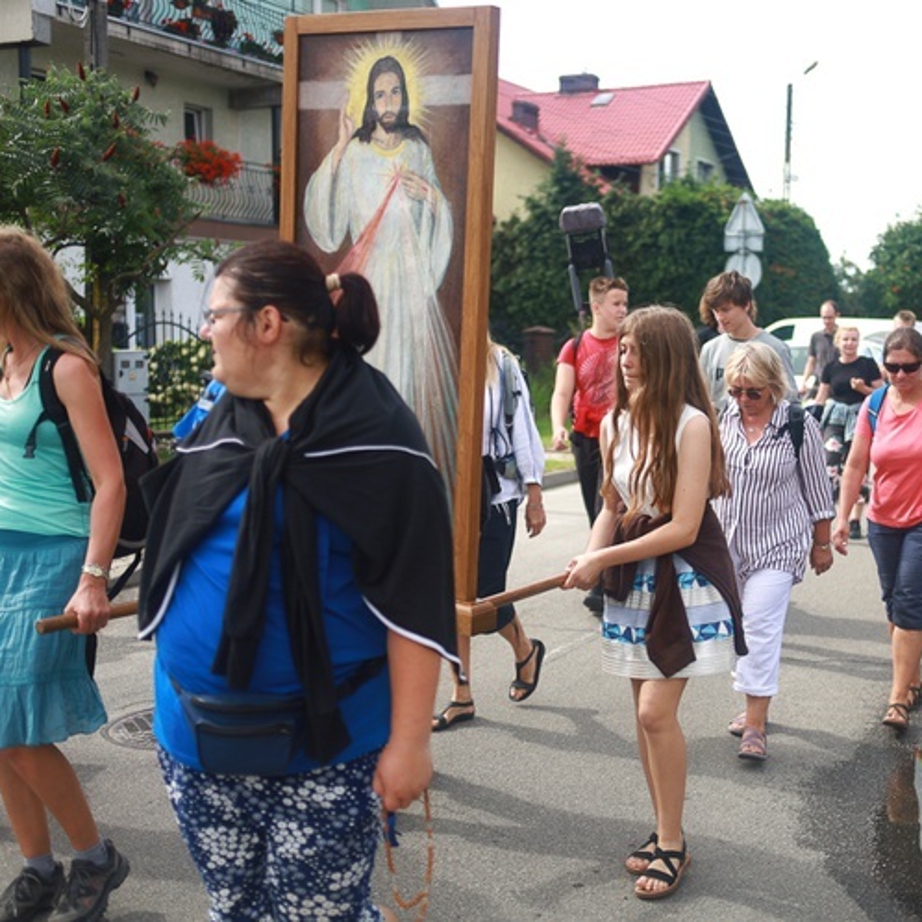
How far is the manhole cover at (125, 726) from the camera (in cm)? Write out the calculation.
Edge pixels: (101, 732), (153, 732)
Physical span ~ 21.6 cm
Span in pixels = 153 - 101 = 52 px
Focal length ~ 1320 px
Distance from the camera = focal length * physical span / span in pixels = 1320 * 21.6 / 52 = 548.3 cm
